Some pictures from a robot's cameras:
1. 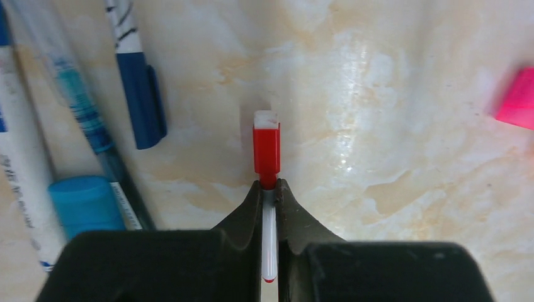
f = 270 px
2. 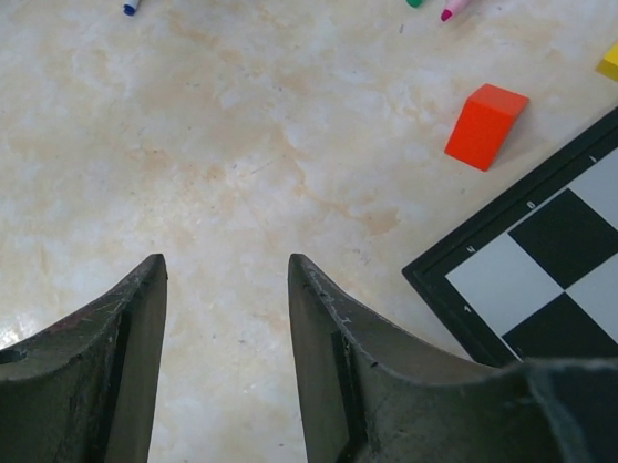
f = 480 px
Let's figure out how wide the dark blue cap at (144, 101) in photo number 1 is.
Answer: 1.4 centimetres
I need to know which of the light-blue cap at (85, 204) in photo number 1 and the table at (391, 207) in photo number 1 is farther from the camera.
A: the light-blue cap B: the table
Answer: B
